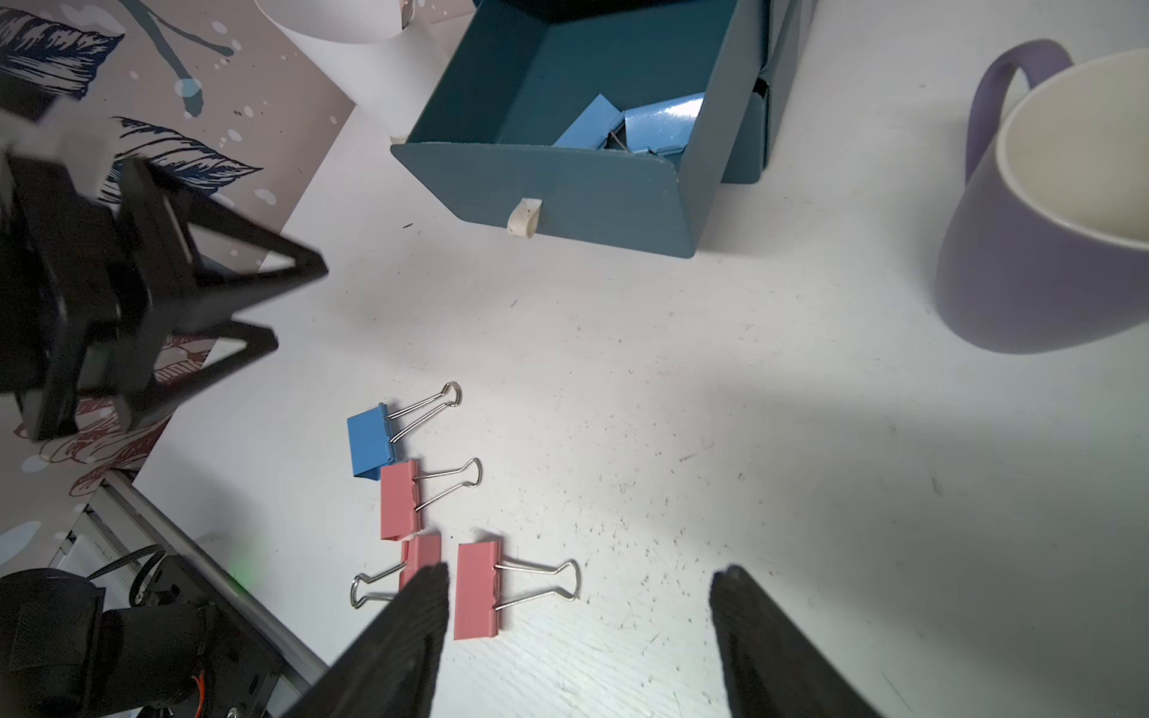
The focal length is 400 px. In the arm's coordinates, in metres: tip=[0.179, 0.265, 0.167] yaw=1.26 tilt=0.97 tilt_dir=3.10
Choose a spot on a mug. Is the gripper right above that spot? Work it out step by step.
Mug: at (1043, 262)
Going straight down, the gripper lands at: (679, 574)
Error right in the image: about 0.156 m
Error up in the image: about 0.099 m
Image right, in the arm's axes = (cos(yaw), sin(yaw)) = (cos(1.26), sin(1.26)) = (0.306, 0.952)
Image up, in the arm's axes = (-sin(yaw), cos(yaw)) = (-0.952, 0.306)
Move = error right * image right + error up * image up = 0.156 * (0.306, 0.952) + 0.099 * (-0.952, 0.306) = (-0.047, 0.179) m
Goal = tip + move = (0.179, 0.265) + (-0.047, 0.179) = (0.132, 0.444) m
Length of the move = sqrt((-0.047)^2 + 0.179^2) = 0.185 m
Lined up (within 0.02 m)? 0.185 >= 0.02, so no
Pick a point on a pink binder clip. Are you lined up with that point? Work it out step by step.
Pink binder clip: at (480, 564)
Going straight down, the gripper lands at: (679, 574)
Error right in the image: about -0.125 m
Error up in the image: about 0.005 m
Image right, in the arm's axes = (cos(yaw), sin(yaw)) = (cos(1.26), sin(1.26)) = (0.306, 0.952)
Image up, in the arm's axes = (-sin(yaw), cos(yaw)) = (-0.952, 0.306)
Move = error right * image right + error up * image up = -0.125 * (0.306, 0.952) + 0.005 * (-0.952, 0.306) = (-0.043, -0.117) m
Goal = tip + move = (0.179, 0.265) + (-0.043, -0.117) = (0.136, 0.148) m
Length of the move = sqrt((-0.043)^2 + (-0.117)^2) = 0.125 m
Lined up (within 0.02 m)? 0.125 >= 0.02, so no
